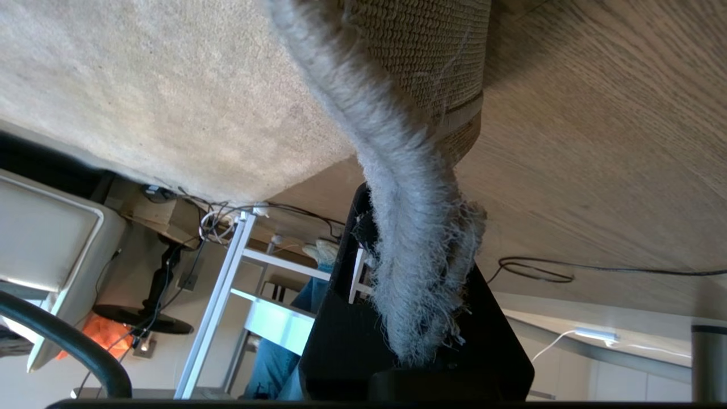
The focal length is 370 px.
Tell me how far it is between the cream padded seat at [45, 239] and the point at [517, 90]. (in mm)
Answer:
Approx. 1454 mm
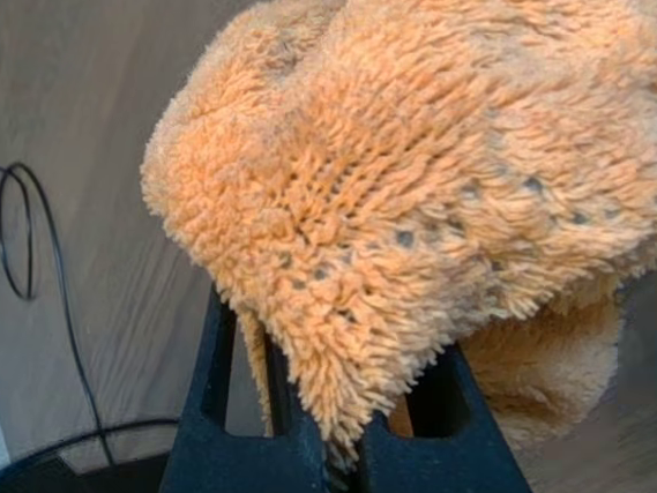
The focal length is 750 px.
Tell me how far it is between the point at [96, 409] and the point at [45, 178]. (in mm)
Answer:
Approx. 281 mm
